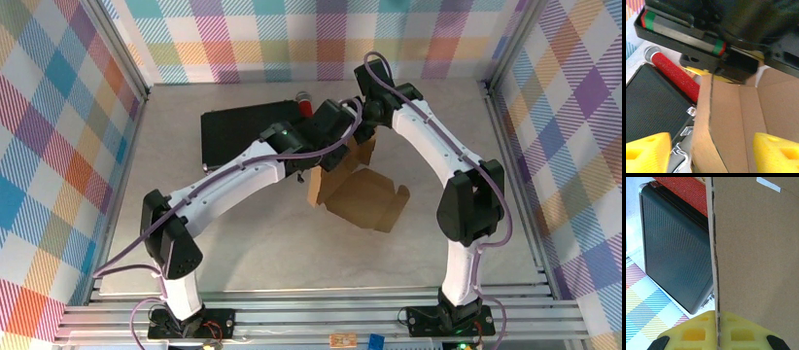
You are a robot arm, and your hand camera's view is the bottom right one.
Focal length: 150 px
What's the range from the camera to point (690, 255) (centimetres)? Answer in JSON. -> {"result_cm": 27.7}
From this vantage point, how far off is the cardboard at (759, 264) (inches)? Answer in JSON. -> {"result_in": 6.1}
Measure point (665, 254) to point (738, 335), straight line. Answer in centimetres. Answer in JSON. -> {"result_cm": 28.3}
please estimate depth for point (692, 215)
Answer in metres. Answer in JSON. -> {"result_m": 0.244}
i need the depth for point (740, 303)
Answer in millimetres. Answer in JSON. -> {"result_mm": 145}
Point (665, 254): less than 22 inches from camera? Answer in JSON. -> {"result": true}
